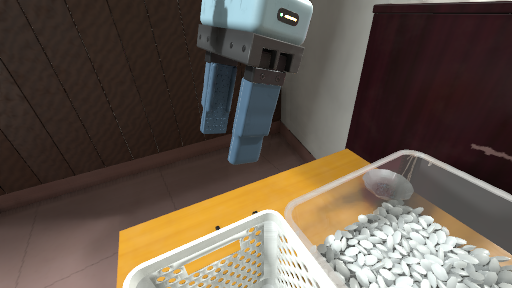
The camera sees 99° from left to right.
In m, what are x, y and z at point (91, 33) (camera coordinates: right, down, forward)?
(-0.719, -0.483, 0.957)

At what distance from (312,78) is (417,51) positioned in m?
0.592

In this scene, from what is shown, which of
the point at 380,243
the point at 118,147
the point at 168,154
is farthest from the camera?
the point at 168,154

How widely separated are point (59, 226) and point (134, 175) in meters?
0.407

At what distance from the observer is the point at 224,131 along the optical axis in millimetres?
253

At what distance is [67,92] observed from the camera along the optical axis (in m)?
1.018

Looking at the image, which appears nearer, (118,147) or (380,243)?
(380,243)

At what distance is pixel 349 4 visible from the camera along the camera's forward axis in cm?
77.8

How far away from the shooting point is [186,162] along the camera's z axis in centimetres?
143.1

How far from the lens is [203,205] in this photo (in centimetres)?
43.9

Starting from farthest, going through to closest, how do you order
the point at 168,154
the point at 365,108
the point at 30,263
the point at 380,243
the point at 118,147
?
the point at 168,154
the point at 118,147
the point at 30,263
the point at 365,108
the point at 380,243

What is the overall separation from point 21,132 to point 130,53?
24.25 inches

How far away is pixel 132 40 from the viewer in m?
1.032

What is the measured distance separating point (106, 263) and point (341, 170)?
979mm

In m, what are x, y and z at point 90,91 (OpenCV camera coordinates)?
(-0.797, -0.253, 1.054)

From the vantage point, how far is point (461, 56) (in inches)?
18.93

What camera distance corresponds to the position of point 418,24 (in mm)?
519

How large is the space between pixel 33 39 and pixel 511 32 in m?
1.481

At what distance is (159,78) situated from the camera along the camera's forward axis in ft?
3.803

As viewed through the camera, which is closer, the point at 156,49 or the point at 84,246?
the point at 84,246

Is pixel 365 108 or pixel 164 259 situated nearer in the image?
pixel 164 259

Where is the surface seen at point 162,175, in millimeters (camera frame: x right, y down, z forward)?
(-568, 191, 1331)

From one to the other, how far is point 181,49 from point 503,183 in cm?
128.7
